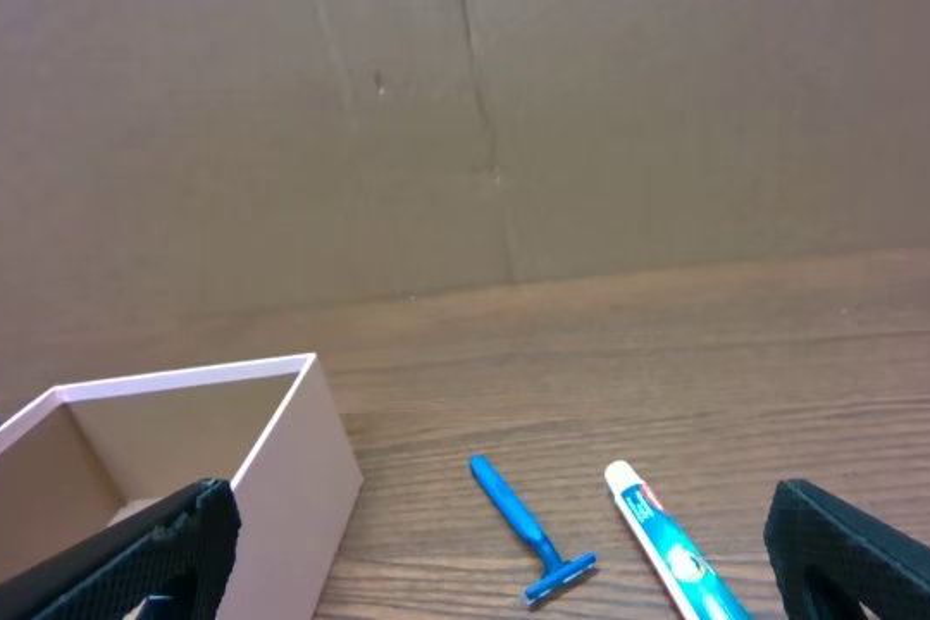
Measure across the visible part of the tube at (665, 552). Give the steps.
Actual size ≈ 2.2 cm
Endpoints: (651, 564), (686, 537)
Apparent size = sqrt((686 - 651)^2 + (564 - 537)^2) = 44 px
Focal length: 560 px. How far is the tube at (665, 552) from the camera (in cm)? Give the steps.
Depth = focal length * actual size / apparent size = 560 * 2.2 / 44 = 28.0 cm
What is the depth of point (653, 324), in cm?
51.0
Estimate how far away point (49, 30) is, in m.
0.58
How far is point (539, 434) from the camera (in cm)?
39.9
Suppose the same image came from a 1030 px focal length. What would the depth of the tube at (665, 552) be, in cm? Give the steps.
Depth = focal length * actual size / apparent size = 1030 * 2.2 / 44 = 51.5 cm
